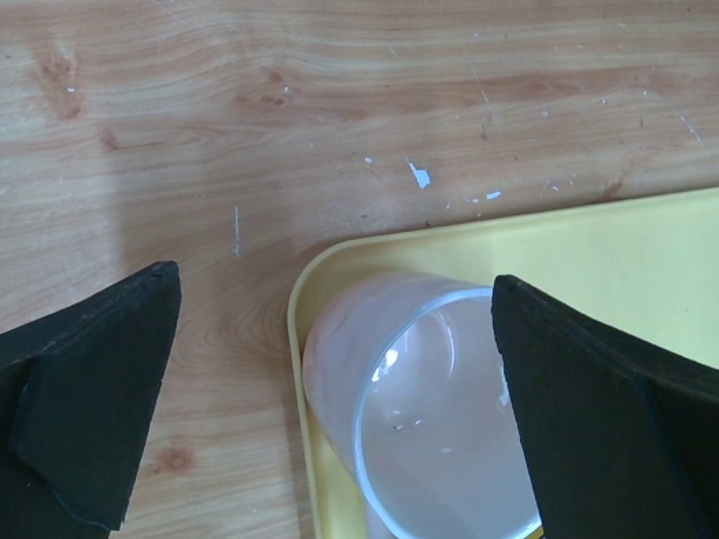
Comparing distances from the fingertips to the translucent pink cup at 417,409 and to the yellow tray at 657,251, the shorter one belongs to the translucent pink cup.
